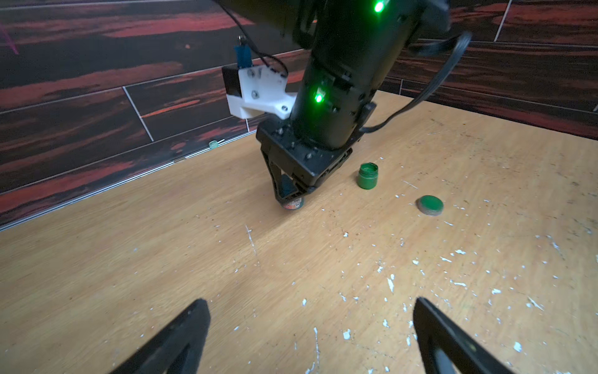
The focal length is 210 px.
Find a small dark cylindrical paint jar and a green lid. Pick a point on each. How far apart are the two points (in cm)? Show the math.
Small dark cylindrical paint jar: pixel (368, 170), depth ~ 35.9 cm
Green lid: pixel (430, 205), depth ~ 31.4 cm
Offset across the image ~ 9.6 cm
Depth offset = 35.9 - 31.4 = 4.5 cm
Total distance = sqrt(offset across the image**2 + depth offset**2) = sqrt(9.6**2 + 4.5**2) = 10.6 cm
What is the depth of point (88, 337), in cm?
22.1
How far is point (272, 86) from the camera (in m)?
0.207
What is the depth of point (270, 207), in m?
0.346
